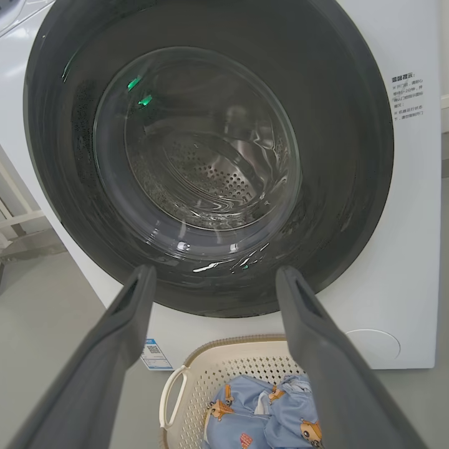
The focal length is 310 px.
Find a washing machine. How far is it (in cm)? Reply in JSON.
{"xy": [214, 125], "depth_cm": 40.8}
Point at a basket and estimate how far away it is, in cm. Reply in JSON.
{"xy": [252, 356], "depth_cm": 55.6}
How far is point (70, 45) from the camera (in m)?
0.343
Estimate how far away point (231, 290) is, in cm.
46.9
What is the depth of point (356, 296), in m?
0.458
